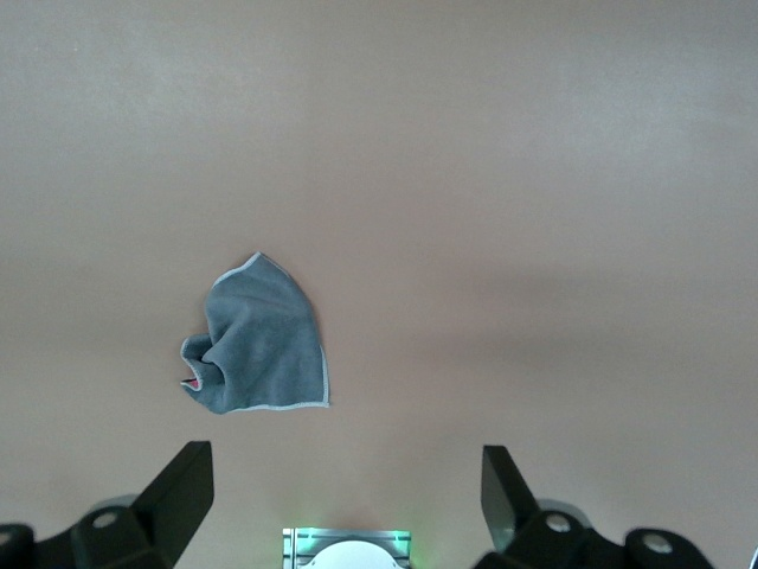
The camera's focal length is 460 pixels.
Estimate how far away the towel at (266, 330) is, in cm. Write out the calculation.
Actual size ≈ 16.6 cm
Opposite edges: (192, 335), (317, 328)
Apparent size = √((317 − 192)² + (335 − 328)²) = 125 px
Distance = focal length × actual size / apparent size = 460 × 16.6 / 125 = 61.1 cm
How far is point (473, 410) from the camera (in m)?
0.653
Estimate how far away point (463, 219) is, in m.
0.579
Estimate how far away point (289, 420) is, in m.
0.647
